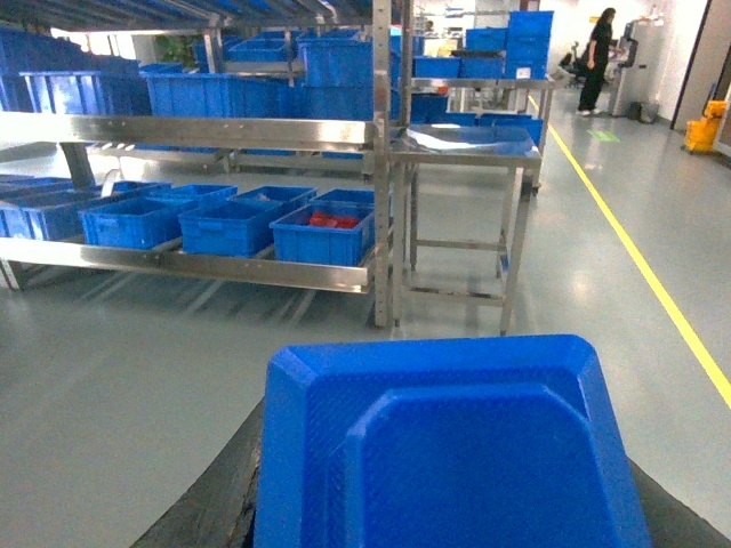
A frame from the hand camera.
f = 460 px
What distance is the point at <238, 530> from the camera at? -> 63 millimeters
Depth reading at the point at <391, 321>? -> 2091 millimeters
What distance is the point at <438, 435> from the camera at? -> 61 millimeters
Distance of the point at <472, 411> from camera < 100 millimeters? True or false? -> True
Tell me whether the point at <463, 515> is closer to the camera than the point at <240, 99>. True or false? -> True
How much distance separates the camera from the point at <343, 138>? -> 1551 millimeters
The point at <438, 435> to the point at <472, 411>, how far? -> 6 millimeters
